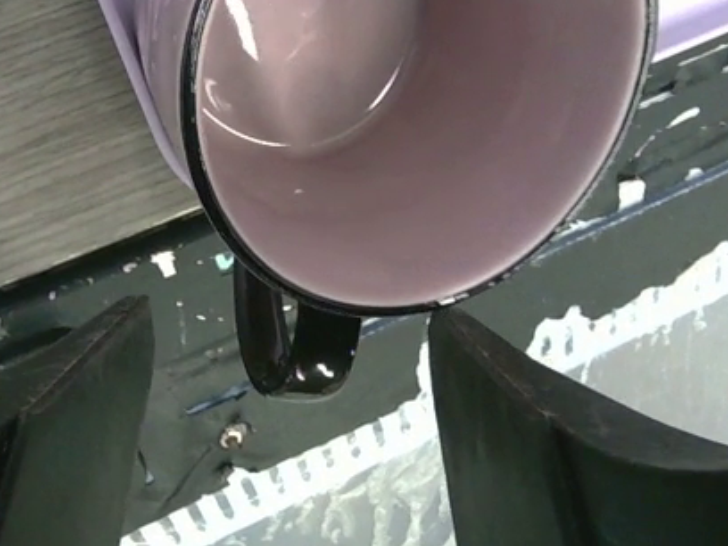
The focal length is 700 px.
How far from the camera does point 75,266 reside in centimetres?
19.9

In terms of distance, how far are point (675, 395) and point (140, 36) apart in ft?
0.988

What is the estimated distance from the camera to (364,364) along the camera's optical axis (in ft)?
0.847

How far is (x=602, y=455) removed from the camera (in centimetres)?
7.2

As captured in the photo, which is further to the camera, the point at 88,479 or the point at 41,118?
the point at 41,118

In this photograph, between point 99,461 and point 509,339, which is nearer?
point 99,461

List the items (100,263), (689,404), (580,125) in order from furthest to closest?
(689,404) → (100,263) → (580,125)

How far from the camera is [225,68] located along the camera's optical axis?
0.178m

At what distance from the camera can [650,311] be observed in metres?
0.311

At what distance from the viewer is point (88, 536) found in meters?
0.103

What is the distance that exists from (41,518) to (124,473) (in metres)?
0.042

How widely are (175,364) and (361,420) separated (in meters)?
0.080

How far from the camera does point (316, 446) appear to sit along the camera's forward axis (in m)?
0.269

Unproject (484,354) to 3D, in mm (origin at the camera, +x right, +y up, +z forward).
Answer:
(19, -13, 114)

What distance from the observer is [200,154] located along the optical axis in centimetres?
10.6

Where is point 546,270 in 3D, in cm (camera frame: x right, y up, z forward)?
(6.9, 0.1, 27.4)

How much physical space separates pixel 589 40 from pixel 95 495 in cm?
12.1

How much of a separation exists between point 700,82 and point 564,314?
10.0cm

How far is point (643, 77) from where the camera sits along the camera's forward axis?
0.133 m

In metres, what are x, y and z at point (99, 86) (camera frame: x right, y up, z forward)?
(-0.070, 0.049, 0.176)

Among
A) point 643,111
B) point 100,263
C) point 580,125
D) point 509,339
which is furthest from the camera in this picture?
point 509,339

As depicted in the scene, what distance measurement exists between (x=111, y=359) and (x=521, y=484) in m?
0.066
